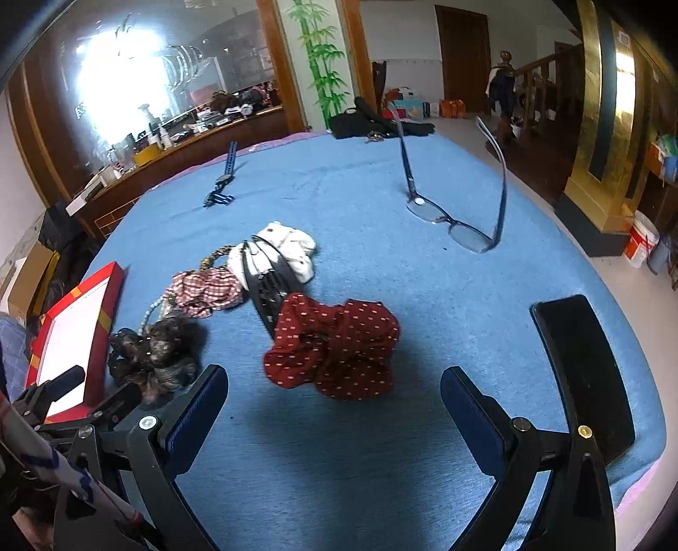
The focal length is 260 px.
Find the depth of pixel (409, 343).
0.196 metres.
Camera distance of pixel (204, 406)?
0.080 metres.
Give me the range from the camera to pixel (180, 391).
0.197 metres.
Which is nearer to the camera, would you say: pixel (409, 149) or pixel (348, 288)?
Pixel (348, 288).
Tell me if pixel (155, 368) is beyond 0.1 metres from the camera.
Yes.
